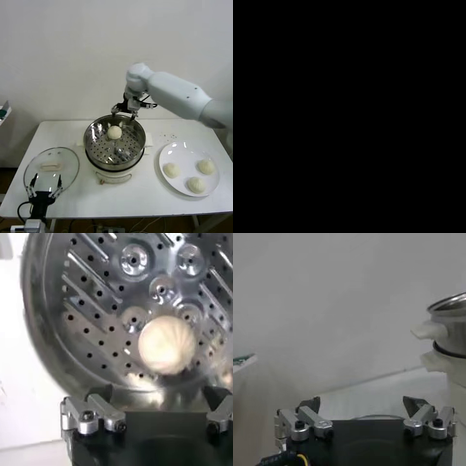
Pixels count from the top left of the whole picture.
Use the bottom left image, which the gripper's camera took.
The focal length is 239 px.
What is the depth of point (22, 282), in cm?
20.5
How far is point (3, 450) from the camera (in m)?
0.479
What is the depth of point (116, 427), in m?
0.145
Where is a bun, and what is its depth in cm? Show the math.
Position in the image: (165, 344)
Endpoints: (151, 370), (181, 319)
Size in the image = sqrt((181 - 151)^2 + (370 - 319)^2) = 59 px
Actual size ≈ 7.6 cm
Distance = focal length * actual size / size in the image = 239 * 7.6 / 59 = 30.8 cm
